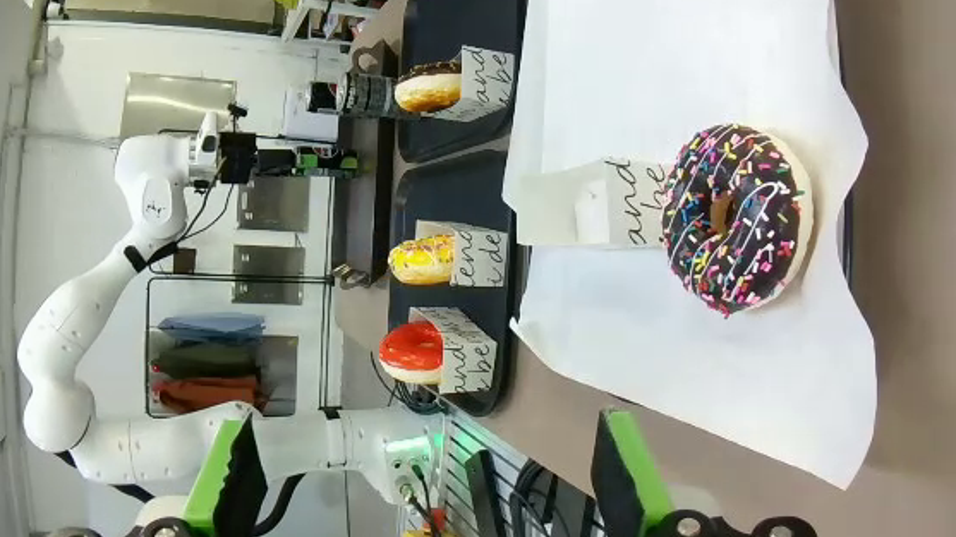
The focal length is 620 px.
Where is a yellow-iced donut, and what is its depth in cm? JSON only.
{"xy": [419, 261], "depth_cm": 55.9}
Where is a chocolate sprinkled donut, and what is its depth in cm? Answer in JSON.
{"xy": [737, 213], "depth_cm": 26.5}
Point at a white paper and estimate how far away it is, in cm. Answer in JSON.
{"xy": [469, 350], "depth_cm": 56.0}
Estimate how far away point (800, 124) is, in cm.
25.5
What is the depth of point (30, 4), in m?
3.152
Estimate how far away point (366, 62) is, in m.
0.971
